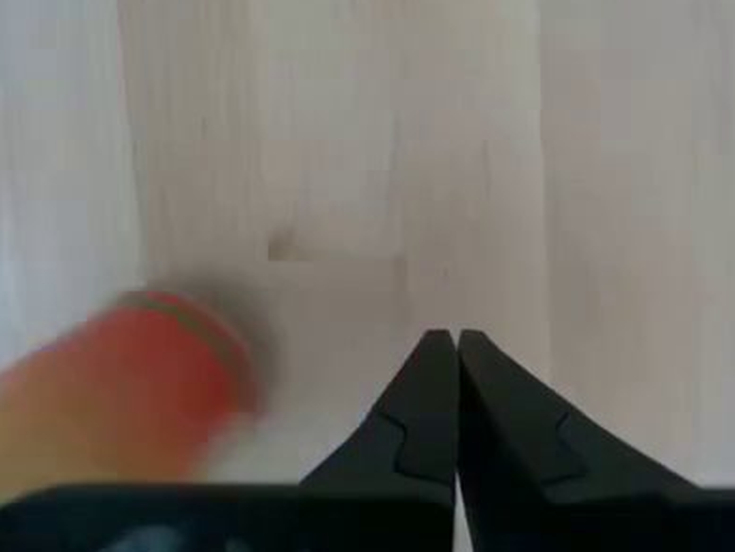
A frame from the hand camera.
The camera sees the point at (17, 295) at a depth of 9 inches.
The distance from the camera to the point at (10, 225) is 9 inches.
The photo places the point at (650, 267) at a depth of 8 inches.
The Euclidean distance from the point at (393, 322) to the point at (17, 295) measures 6 inches.
